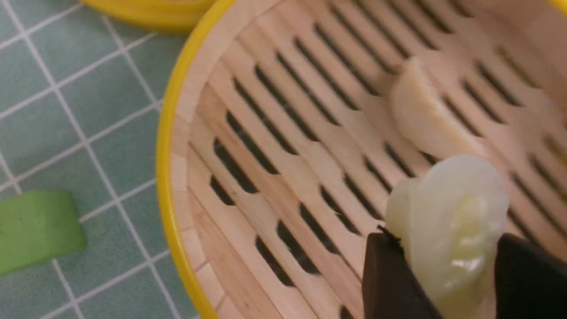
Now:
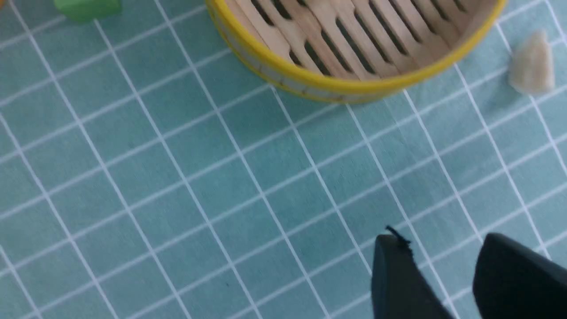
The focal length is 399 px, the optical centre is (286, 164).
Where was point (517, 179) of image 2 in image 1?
out of view
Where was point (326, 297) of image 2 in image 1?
out of view
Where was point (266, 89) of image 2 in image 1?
out of view
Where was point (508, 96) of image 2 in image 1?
out of view
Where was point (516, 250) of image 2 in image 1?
on the gripper
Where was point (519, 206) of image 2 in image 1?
out of view
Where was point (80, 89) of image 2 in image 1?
out of view
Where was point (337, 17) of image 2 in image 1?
hidden
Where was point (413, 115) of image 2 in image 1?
out of view
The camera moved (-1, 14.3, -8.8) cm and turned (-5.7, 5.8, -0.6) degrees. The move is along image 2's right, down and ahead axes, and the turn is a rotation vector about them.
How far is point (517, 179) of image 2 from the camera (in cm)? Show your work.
Same point in image 1: out of view, so can't triangulate
Depth ≈ 34.5 cm
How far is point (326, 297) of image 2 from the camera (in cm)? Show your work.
Same point in image 1: out of view, so can't triangulate
Depth ≈ 33.0 cm
